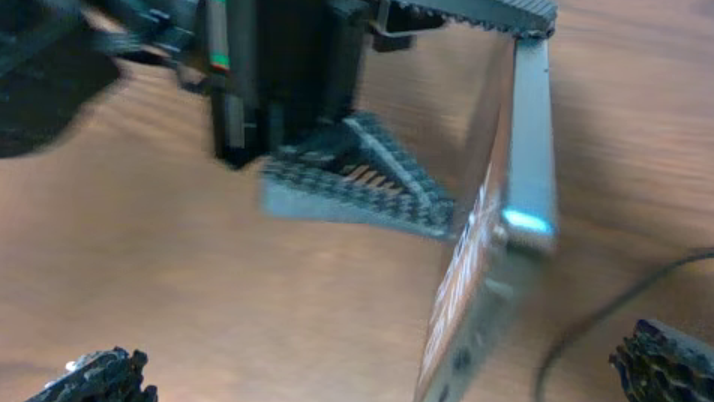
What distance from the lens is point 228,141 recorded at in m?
0.189

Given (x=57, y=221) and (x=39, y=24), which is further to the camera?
(x=57, y=221)

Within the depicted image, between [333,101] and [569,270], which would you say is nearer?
[333,101]

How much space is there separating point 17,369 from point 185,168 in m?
0.183

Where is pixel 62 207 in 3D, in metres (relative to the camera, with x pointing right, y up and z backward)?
(-0.239, -0.005, -0.396)

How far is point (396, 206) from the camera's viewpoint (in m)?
0.185

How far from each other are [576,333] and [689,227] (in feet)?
0.372

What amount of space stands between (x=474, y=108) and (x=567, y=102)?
0.074m

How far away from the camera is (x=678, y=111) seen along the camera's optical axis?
373 mm

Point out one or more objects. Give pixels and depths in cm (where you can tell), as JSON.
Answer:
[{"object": "charger cable", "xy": [609, 303]}, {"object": "phone", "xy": [498, 260], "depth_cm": 8.2}]

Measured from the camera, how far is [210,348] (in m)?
0.327

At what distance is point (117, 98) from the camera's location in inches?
17.69

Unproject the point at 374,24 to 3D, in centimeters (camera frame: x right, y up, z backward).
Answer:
(0.8, 7.6, -21.1)

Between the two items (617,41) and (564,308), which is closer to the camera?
(564,308)

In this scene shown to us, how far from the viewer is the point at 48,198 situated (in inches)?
15.83

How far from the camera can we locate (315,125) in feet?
0.687

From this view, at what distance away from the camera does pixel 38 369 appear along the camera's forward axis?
33.3 cm

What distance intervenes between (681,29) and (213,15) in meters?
0.423
